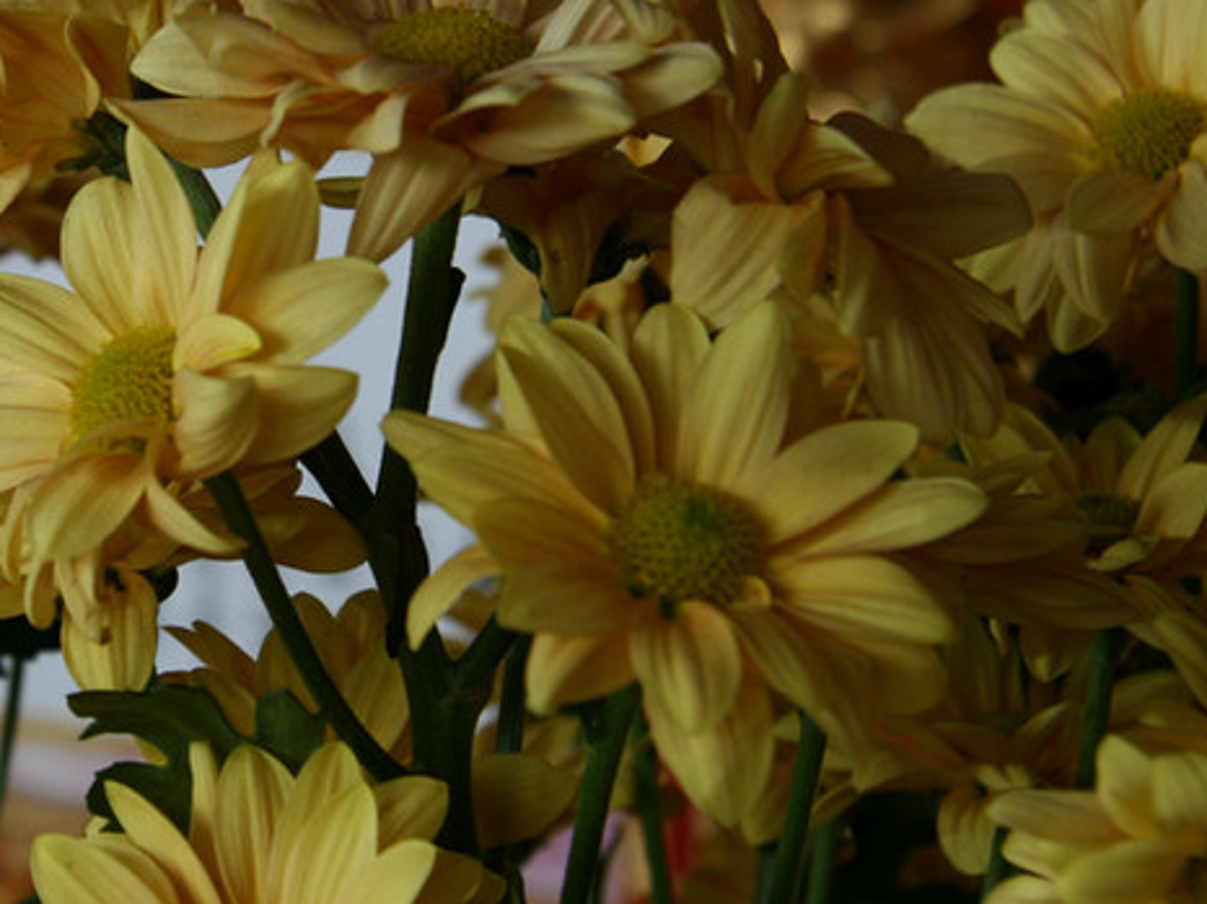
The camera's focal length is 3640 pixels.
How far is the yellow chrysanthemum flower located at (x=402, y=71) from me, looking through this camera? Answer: I'd estimate 373 millimetres.
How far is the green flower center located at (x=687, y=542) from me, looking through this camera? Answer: I'd estimate 370 millimetres.
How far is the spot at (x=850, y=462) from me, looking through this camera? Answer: I'd estimate 369 millimetres.
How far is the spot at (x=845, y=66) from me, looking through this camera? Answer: I'd estimate 779 millimetres.
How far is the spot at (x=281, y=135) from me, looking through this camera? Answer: I'd estimate 385 millimetres.
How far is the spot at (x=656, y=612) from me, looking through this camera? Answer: I'd estimate 369 millimetres.
